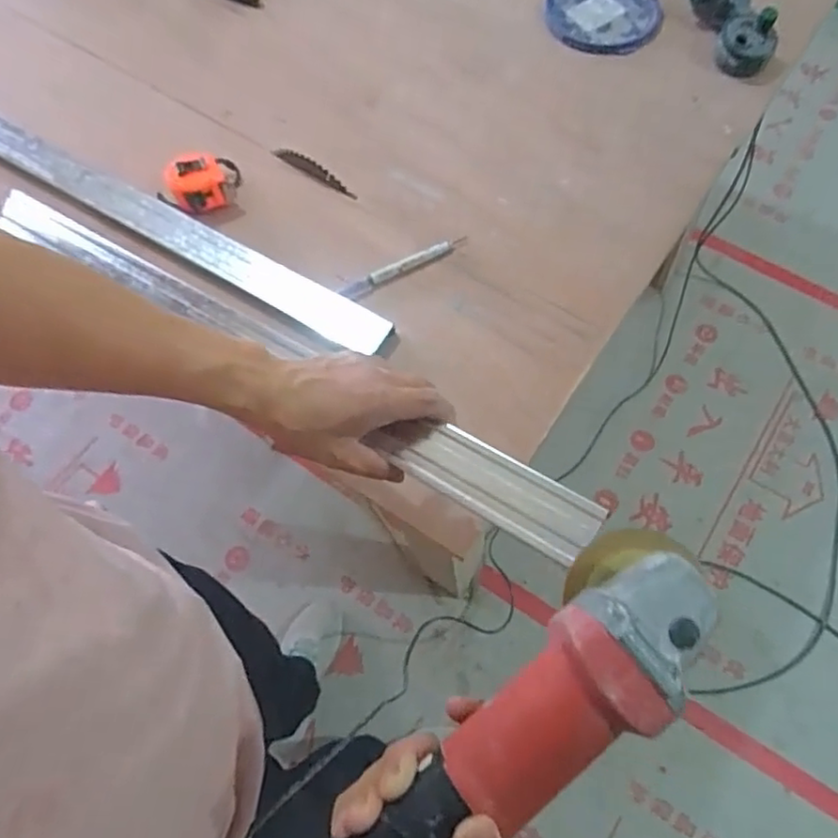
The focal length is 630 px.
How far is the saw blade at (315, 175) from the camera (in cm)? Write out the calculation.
Edge pixels: (276, 149), (355, 196)
True span ≈ 11.5 cm
Span in pixels = √((355 − 276)² + (196 − 149)²) = 92 px
Distance from the camera = focal length × true span / span in pixels = 630 × 11.5 / 92 = 78.8 cm
